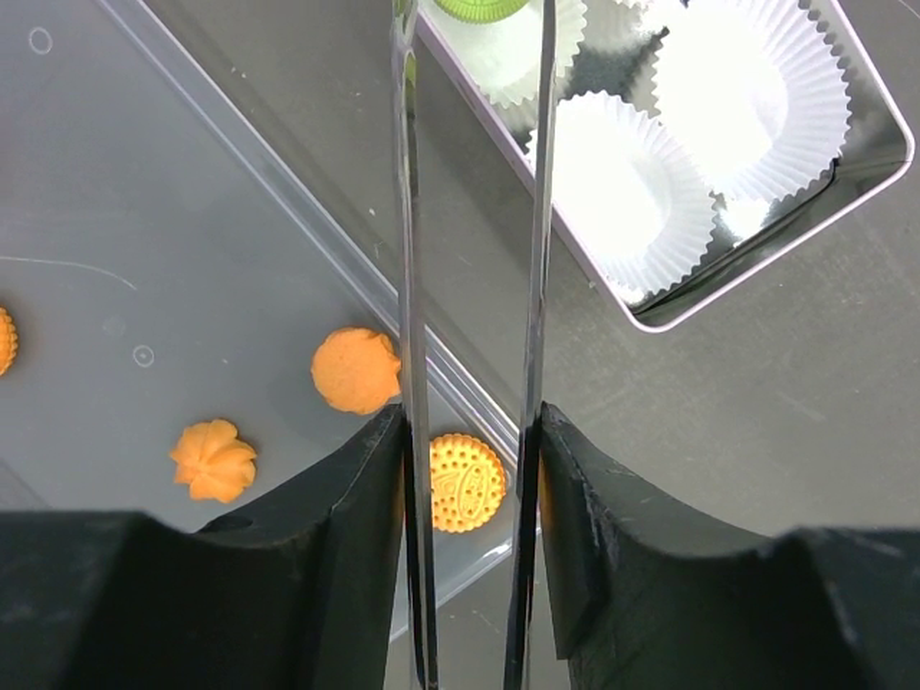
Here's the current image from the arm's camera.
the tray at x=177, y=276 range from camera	27 cm
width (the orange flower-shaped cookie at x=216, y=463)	4 cm
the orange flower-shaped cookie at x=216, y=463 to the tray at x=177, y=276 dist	9 cm
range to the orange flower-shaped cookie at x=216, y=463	27 cm
